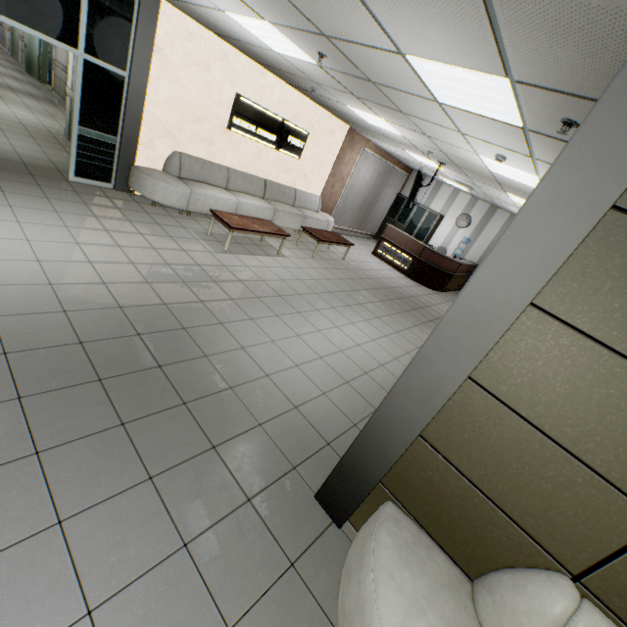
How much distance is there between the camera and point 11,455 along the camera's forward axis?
195cm

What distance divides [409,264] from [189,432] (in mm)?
9534

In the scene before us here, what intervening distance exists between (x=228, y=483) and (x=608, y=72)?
11.5ft

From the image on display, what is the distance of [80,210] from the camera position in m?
5.02

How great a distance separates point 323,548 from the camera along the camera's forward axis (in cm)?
225

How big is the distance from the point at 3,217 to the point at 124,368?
3.07m

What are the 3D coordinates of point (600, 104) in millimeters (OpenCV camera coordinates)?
(1192, -870, 1304)

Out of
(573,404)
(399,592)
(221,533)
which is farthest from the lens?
(221,533)

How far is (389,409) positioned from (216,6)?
5.42 meters

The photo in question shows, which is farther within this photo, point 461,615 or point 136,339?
point 136,339

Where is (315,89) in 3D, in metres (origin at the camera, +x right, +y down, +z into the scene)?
(0.05, -4.49, 6.29)

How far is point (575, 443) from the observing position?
1484mm

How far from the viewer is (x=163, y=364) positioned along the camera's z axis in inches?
120

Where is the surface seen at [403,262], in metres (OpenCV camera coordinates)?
(3.08, -1.77, 10.78)

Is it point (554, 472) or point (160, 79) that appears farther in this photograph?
point (160, 79)

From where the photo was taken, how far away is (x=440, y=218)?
12.9 m

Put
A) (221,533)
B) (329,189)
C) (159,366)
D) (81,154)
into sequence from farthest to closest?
(329,189) → (81,154) → (159,366) → (221,533)

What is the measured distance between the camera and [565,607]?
1.46 m

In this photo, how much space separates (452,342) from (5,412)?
294 centimetres

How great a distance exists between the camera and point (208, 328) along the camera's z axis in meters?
3.82

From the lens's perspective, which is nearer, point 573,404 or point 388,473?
point 573,404

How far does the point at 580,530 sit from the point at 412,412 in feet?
2.96

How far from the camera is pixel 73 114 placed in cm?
532
